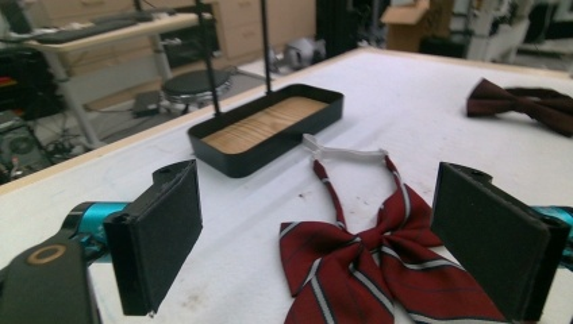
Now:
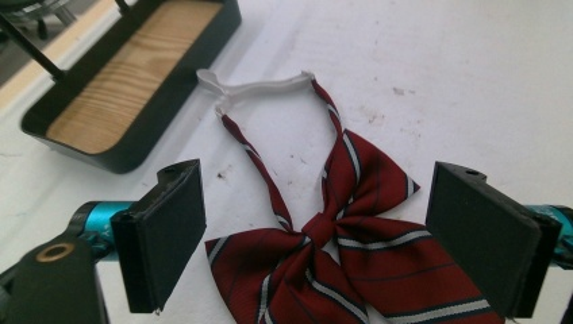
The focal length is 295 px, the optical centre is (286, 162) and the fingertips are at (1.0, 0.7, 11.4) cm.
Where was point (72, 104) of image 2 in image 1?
[215, 133]
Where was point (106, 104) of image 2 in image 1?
[237, 138]
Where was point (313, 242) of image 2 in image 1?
[361, 242]
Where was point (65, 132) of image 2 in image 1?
[209, 143]
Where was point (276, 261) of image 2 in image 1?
[329, 250]
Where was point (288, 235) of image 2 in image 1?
[343, 232]
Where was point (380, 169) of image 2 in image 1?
[425, 218]
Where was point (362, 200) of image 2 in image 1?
[407, 231]
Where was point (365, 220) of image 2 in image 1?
[405, 241]
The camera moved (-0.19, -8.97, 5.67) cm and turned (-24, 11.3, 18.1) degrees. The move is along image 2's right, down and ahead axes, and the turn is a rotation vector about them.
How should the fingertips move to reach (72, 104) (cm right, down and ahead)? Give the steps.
Match in image 1: (215, 133)
Lens distortion: small
With the camera's turn undone = (215, 133) rotated by (24, -11.3, -18.1) degrees = (106, 29)
Shift in y = 29 - 104 = -75 px
Pixels from centre = 29 - 162 = -133 px
Depth = (focal length · move down - pixels from centre · move ahead) / shift = (295 · (-8.97) - (-133) · 5.67) / (-75) = (-2646.15 - (-754.11)) / (-75) = -1892.04 / (-75) = 25.2 cm
Right of the camera ≈ -18.5 cm
Down from the camera ≈ -5.0 cm
From the fingertips = (right, down, depth) - fingertips = (-18.5, -5.0, 25.2) - (1.0, 0.7, 11.4) = (-19.5, -5.7, 13.8) cm
Between the fingers? no
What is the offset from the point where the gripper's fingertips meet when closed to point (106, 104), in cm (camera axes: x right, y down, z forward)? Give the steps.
Match in image 1: (237, 138)
Lens distortion: small
With the camera's turn undone = (237, 138) rotated by (24, -11.3, -18.1) degrees = (136, 28)
Shift in y = 28 - 104 = -76 px
Pixels from centre = 28 - 162 = -134 px
Depth = (focal length · move down - pixels from centre · move ahead) / shift = (295 · (-8.97) - (-134) · 5.67) / (-76) = (-2646.15 - (-759.78)) / (-76) = -1886.37 / (-76) = 24.8 cm
Right of the camera ≈ -15.3 cm
Down from the camera ≈ -4.9 cm
From the fingertips = (right, down, depth) - fingertips = (-15.3, -4.9, 24.8) - (1.0, 0.7, 11.4) = (-16.3, -5.6, 13.4) cm
Between the fingers? no
